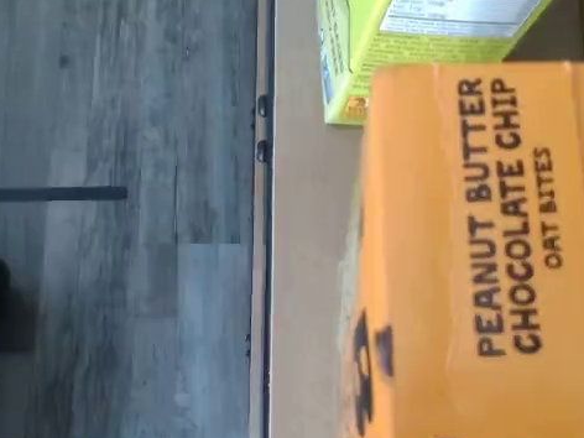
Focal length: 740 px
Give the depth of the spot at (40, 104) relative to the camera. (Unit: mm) 1044
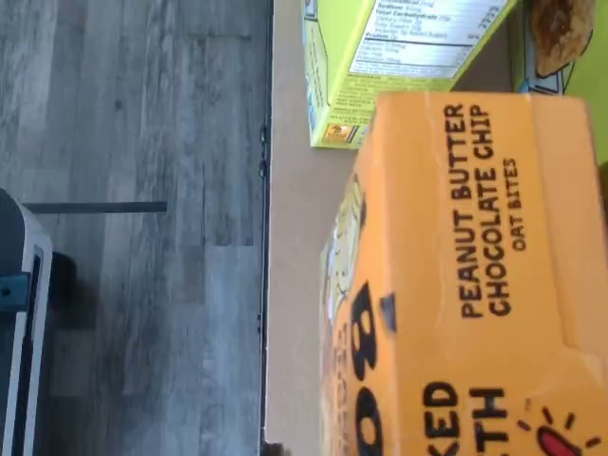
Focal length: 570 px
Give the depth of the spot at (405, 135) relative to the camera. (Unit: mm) 124
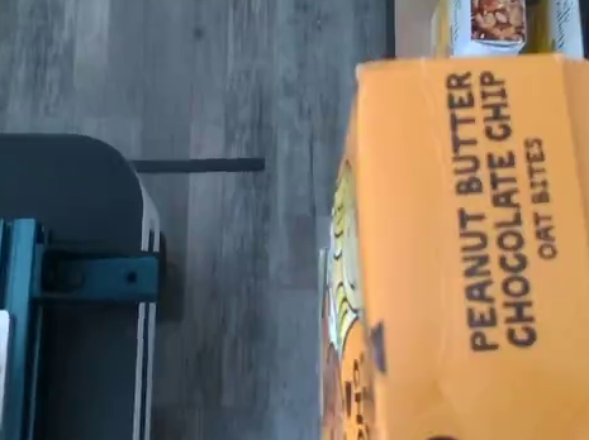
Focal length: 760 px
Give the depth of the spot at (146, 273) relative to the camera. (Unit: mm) 641
